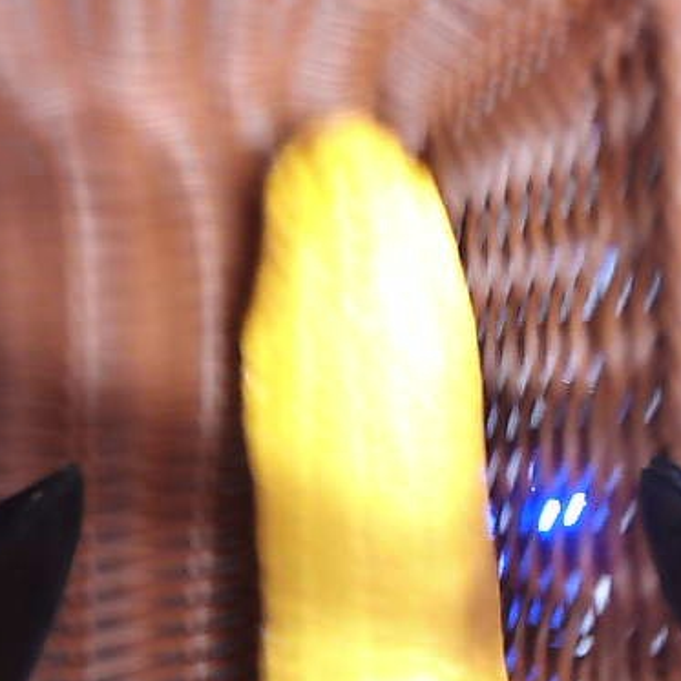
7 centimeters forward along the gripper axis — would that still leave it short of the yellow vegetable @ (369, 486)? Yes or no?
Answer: No.
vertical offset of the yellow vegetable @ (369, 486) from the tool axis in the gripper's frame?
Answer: 3.0 centimeters down.
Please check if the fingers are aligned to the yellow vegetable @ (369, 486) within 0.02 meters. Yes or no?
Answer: No.
